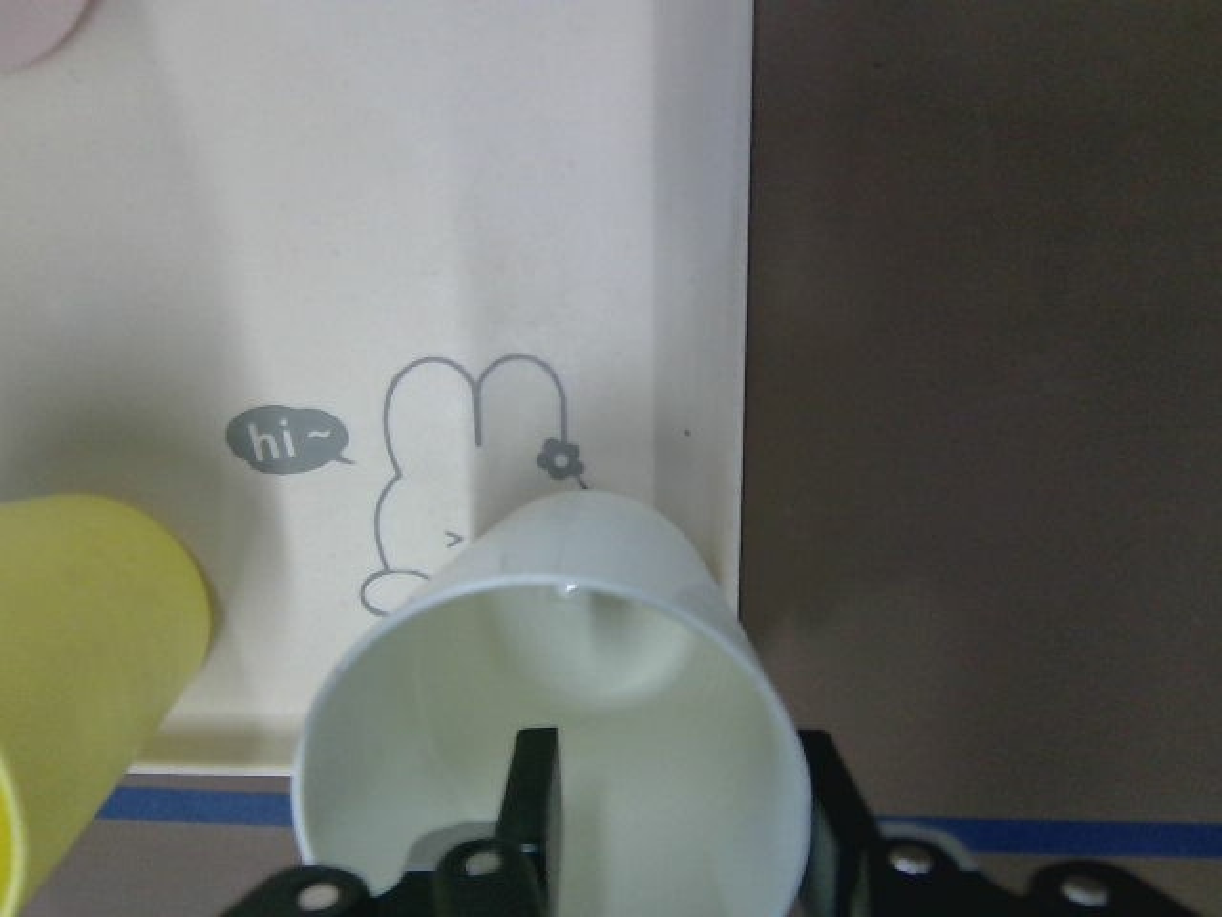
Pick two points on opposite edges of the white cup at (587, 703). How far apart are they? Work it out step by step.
Actual size ≈ 6.9 cm
Edges: (314, 703), (781, 703)
Apparent size = 781 - 314 = 467 px
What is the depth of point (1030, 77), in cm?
18.2
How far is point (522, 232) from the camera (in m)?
0.192
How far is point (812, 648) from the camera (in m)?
0.215
